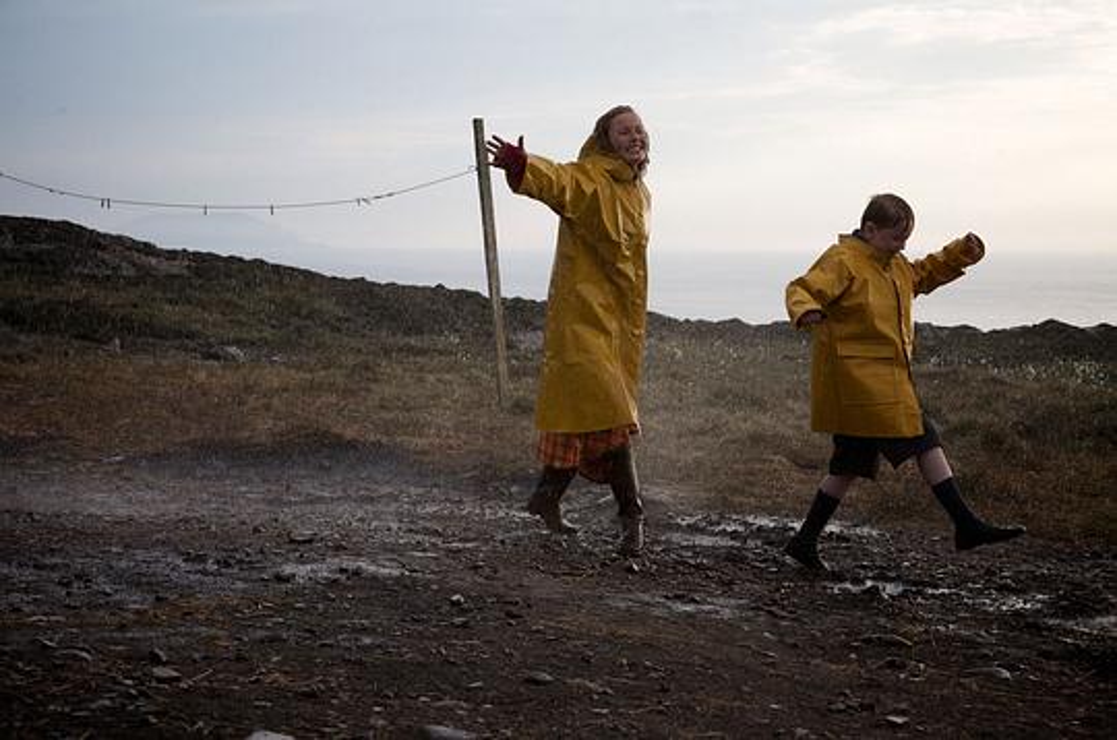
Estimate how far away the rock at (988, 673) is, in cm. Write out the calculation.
Edges: (966, 670), (1012, 677)
True span ~ 19.6 cm
Span in pixels = sqrt((1012 - 966)**2 + (677 - 670)**2) = 47 px
Focal length ~ 1100 px
Distance = focal length * true span / span in pixels = 1100 * 19.6 / 47 = 458.7 cm
